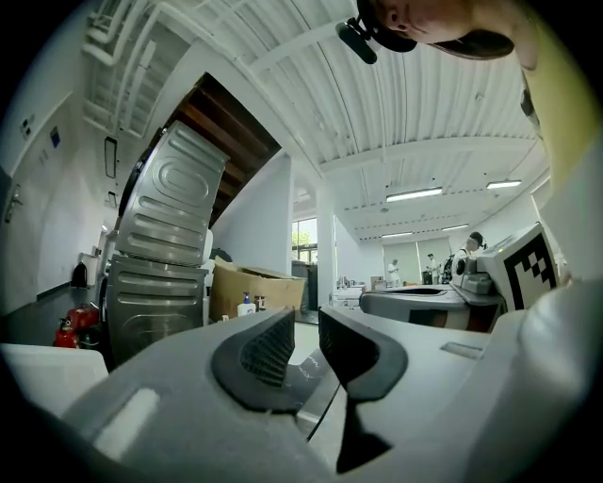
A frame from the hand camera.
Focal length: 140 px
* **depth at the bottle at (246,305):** 0.6 m.
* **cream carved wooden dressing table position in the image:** Cream carved wooden dressing table not visible.
